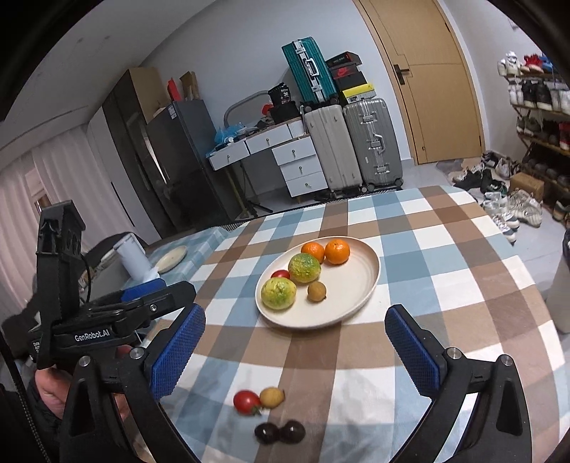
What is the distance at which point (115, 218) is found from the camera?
2.425 m

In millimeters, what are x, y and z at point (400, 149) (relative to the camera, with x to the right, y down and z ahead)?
(1101, -1016, 1944)

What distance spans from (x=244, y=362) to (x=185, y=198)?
2337 millimetres

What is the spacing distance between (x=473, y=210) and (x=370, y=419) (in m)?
0.435

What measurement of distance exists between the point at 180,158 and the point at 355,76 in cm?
182.4

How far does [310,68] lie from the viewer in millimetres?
1291

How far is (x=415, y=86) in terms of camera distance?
1495 millimetres

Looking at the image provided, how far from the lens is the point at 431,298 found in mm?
241

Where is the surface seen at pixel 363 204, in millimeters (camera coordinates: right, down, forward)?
(175, -107, 535)

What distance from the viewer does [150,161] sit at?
6.635ft

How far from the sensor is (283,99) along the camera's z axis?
1.502m

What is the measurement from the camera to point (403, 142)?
189.2 centimetres

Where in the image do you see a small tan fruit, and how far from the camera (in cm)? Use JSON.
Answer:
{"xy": [271, 397], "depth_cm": 18.9}

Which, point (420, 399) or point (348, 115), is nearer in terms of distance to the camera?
point (420, 399)

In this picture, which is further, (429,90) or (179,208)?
(179,208)

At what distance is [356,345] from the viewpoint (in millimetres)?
233

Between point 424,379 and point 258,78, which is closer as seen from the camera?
point 424,379

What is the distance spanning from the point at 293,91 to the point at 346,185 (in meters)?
1.006
